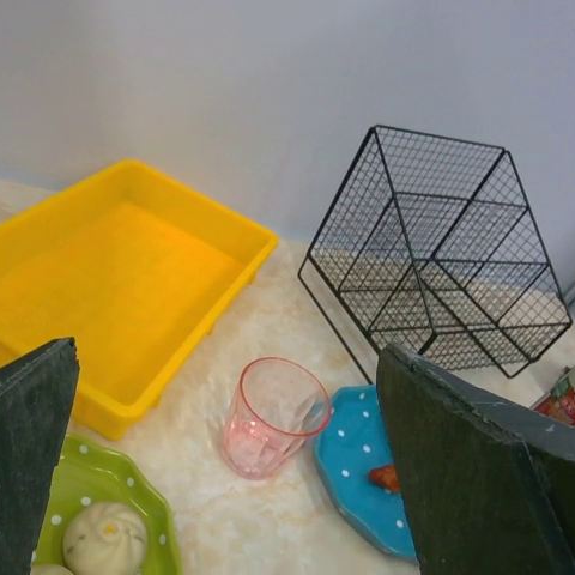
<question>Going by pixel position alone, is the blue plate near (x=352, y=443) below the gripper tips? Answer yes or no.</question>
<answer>Yes.</answer>
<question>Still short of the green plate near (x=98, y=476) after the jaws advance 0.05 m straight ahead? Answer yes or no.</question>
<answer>yes</answer>
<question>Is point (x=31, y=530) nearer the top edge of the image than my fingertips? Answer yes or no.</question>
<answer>No.</answer>
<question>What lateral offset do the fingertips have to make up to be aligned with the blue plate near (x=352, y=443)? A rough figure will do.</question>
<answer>Compared with the fingertips, the blue plate near (x=352, y=443) sits off to the side by 0.14 m to the right.</answer>
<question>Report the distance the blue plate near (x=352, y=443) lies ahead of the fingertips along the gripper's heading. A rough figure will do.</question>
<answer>The blue plate near (x=352, y=443) lies ahead of the gripper tips, along the gripper axis, by 0.14 m.</answer>
